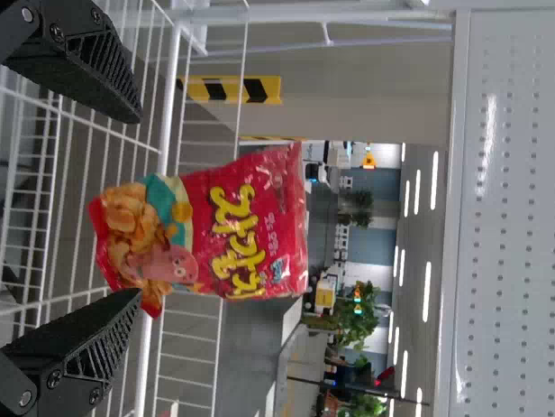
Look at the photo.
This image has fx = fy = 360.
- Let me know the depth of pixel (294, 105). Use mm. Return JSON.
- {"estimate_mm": 1597}
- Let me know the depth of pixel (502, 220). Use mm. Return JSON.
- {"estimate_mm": 366}
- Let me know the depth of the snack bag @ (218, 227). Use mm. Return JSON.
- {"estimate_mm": 336}
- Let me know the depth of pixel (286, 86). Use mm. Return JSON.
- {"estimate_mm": 1498}
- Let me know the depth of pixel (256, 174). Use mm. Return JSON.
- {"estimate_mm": 347}
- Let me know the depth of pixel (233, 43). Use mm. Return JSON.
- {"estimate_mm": 1524}
